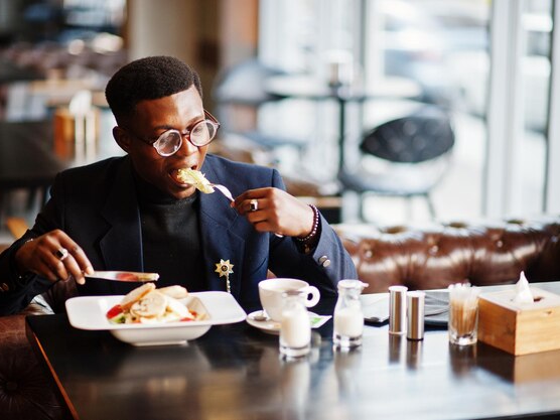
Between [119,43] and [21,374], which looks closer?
[21,374]

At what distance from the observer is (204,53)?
10387 millimetres

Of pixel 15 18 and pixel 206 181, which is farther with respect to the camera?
pixel 15 18

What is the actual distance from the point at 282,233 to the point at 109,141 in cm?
321

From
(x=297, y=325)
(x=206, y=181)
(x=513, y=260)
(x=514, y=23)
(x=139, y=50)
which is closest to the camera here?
(x=297, y=325)

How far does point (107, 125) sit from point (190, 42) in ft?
16.5

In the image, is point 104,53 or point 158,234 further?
point 104,53

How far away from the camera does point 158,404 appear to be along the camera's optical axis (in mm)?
1591

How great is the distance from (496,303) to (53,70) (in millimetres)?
9284

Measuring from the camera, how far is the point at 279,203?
83.1 inches

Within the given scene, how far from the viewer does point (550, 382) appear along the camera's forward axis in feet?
5.63

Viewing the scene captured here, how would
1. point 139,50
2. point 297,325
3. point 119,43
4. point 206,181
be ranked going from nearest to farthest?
point 297,325 < point 206,181 < point 139,50 < point 119,43

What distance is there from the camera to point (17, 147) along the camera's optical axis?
4892 millimetres

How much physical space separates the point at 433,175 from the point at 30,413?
3644 mm

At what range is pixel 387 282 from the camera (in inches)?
123

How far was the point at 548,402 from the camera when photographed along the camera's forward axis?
1.62 metres

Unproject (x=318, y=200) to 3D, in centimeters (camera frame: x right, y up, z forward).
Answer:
(16, 4, 402)

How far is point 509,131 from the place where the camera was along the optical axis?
496cm

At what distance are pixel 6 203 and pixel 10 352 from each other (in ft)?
14.4

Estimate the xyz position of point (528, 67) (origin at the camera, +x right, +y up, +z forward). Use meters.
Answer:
(1.22, 0.70, 4.80)

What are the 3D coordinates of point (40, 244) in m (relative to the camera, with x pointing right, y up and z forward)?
(-0.51, -0.07, 2.06)

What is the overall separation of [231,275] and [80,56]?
33.5ft

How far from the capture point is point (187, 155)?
7.05 feet
